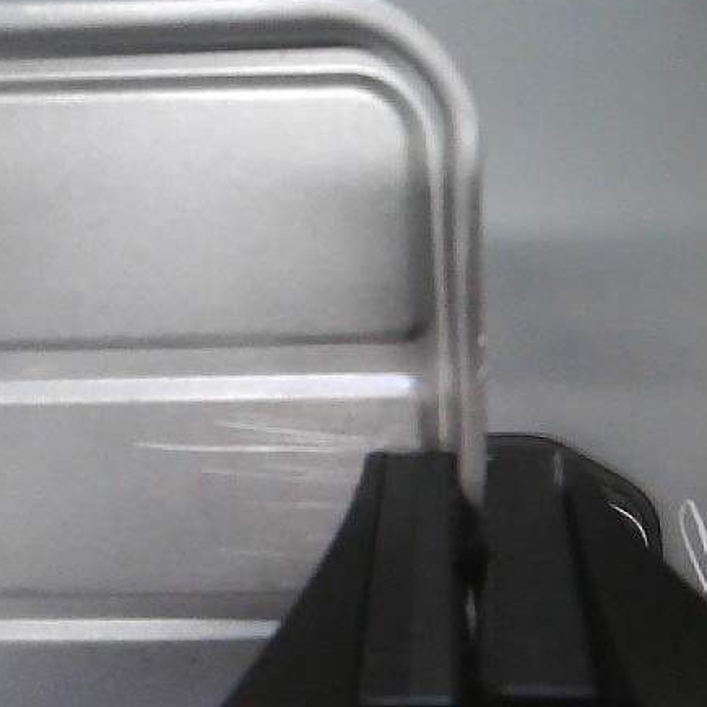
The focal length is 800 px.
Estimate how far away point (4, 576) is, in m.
0.133
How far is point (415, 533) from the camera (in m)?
0.094
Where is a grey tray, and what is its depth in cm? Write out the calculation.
Pixel: (210, 202)
Endpoints: (212, 0), (212, 654)
Size in the image = 654 − 0 = 654 px
Actual size ≈ 10.1 cm
Distance from the camera = focal length × actual size / size in the image = 800 × 10.1 / 654 = 12.4 cm
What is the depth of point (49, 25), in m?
0.106
